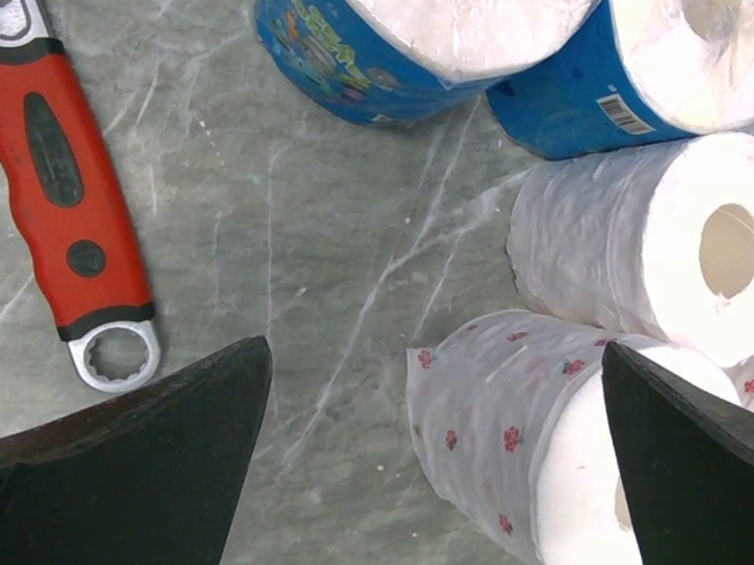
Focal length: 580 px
Determine the left-right offset of the red-handled wrench near (55,187) from the fingertips. I need it in mm.
Answer: Roughly 142 millimeters to the left for the red-handled wrench near (55,187).
The gripper needs to line up with the flowered rolls near (496,428); what side-to-side move does that take? I need it in mm.
Answer: It's 21 millimeters to the right.
What is the depth gap between the gripper fingertips and the red-handled wrench near (55,187), along the approach direction only? I need it in mm.
Answer: 79 millimeters in the pointing direction.
Determine the axial distance between the fingertips and the flowered rolls near (496,428). I need it in mm.
Answer: 20 millimeters forward.
